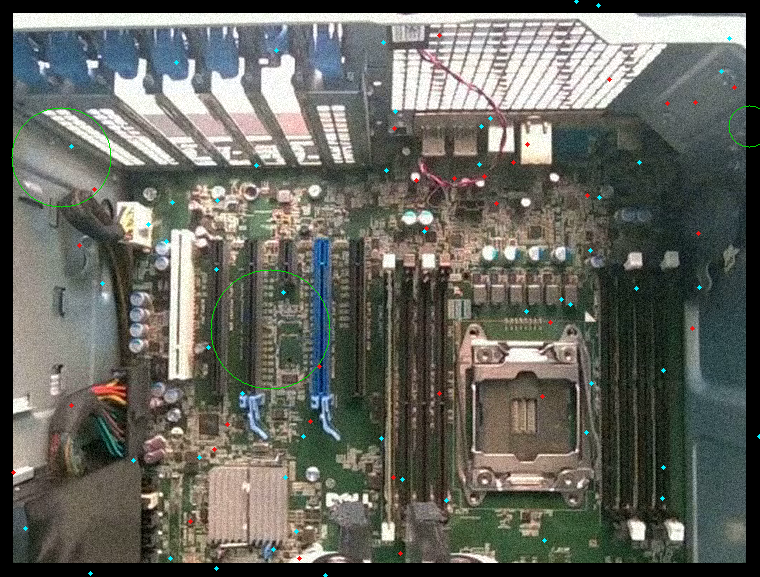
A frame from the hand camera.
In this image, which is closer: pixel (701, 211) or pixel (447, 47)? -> Pixel (447, 47) is in front.
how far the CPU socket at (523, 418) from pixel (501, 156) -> Just about 148 mm.
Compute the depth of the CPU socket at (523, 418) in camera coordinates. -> Depth: 316 mm.
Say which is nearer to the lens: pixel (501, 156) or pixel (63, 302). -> It's pixel (63, 302).
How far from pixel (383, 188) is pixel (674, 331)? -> Estimated: 188 mm.
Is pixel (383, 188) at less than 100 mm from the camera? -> nope
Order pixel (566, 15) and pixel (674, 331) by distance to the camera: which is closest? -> I'd say pixel (566, 15).
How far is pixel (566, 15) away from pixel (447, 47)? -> roughly 58 mm
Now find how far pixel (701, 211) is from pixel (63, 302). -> Around 337 mm, point to point.
